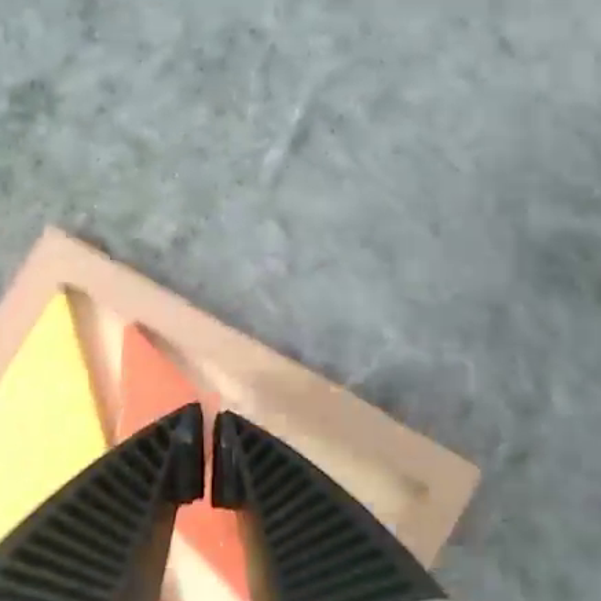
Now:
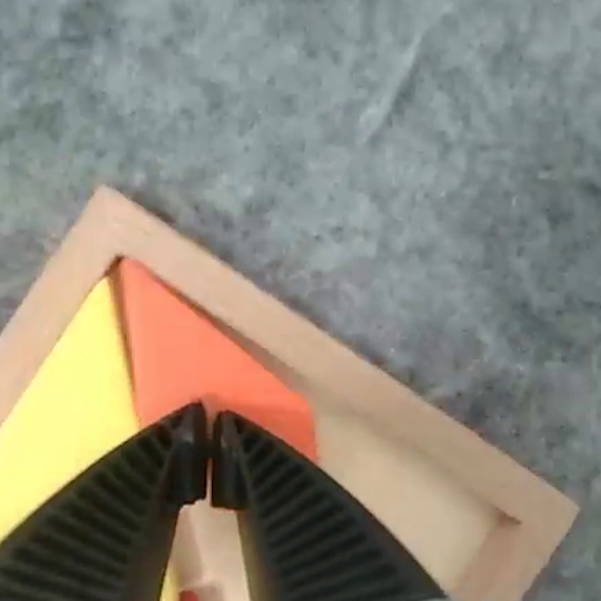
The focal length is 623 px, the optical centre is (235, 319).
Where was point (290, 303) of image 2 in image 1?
[218, 315]
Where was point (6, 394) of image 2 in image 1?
out of view
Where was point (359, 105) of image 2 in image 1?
[262, 150]
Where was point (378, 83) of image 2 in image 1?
[278, 131]
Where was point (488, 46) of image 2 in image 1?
[365, 95]
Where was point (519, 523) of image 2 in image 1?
[428, 492]
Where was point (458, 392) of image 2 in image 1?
[369, 380]
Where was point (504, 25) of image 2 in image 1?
[374, 79]
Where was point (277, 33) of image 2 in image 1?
[189, 98]
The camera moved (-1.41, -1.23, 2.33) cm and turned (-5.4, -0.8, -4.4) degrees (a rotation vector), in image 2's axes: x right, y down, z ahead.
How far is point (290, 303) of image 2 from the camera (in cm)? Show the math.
Same point in image 1: (218, 315)
Lens distortion: small
Without the rotation = (218, 315) rotated by (5.4, 0.8, 4.4) degrees = (229, 255)
Parallax in x = 229 - 290 = -61 px
Pixels from centre = 229 - 235 = -6 px
Depth = (focal length · move right - pixels from centre · move ahead) / parallax = (623 · (-1.41) - (-6) · 2.33) / (-61) = (-878.43 - (-13.98)) / (-61) = -864.45 / (-61) = 14.2 cm
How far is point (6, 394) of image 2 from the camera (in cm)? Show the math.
Same point in image 1: out of view, so can't triangulate
Depth by eye ≈ 12.5 cm
